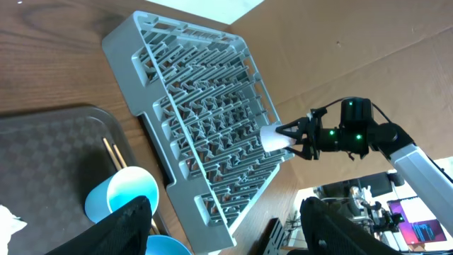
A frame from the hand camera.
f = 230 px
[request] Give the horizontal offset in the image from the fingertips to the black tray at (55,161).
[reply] 24.0cm to the left
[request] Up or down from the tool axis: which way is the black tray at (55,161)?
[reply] down
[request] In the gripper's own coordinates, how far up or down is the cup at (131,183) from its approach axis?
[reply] 14.4cm down
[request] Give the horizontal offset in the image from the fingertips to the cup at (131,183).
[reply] 13.9cm to the left
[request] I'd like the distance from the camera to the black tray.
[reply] 31.6cm
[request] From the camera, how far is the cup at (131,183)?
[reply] 32.8cm
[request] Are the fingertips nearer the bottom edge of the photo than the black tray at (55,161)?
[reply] yes
